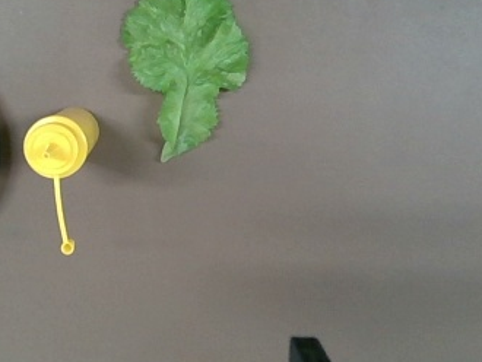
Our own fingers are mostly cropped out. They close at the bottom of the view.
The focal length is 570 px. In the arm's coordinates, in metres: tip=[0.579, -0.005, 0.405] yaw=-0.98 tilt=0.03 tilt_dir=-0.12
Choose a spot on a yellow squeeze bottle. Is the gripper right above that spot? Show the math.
Yellow squeeze bottle: pixel (60, 142)
Where the gripper would land: (144, 166)
Error right in the image ≈ -0.059 m
Error up in the image ≈ 0.038 m
Image right, in the arm's axes = (cos(yaw), sin(yaw)) = (cos(-0.98), sin(-0.98)) = (0.557, -0.830)
Image up, in the arm's axes = (-sin(yaw), cos(yaw)) = (0.830, 0.557)
Move = error right * image right + error up * image up = -0.059 * (0.557, -0.830) + 0.038 * (0.830, 0.557) = (-0.001, 0.070) m
Goal = tip + move = (0.579, -0.005) + (-0.001, 0.070) = (0.578, 0.065) m
Length of the move = sqrt((-0.001)^2 + 0.070^2) = 0.070 m
Lined up (within 0.02 m)? 0.070 >= 0.02, so no
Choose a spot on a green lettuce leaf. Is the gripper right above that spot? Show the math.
Green lettuce leaf: pixel (186, 43)
Where the gripper would land: (144, 166)
Error right in the image ≈ 0.042 m
Error up in the image ≈ 0.120 m
Image right, in the arm's axes = (cos(yaw), sin(yaw)) = (cos(-0.98), sin(-0.98)) = (0.557, -0.830)
Image up, in the arm's axes = (-sin(yaw), cos(yaw)) = (0.830, 0.557)
Move = error right * image right + error up * image up = 0.042 * (0.557, -0.830) + 0.120 * (0.830, 0.557) = (0.123, 0.032) m
Goal = tip + move = (0.579, -0.005) + (0.123, 0.032) = (0.702, 0.027) m
Length of the move = sqrt(0.123^2 + 0.032^2) = 0.127 m
Lined up (within 0.02 m)? 0.127 >= 0.02, so no
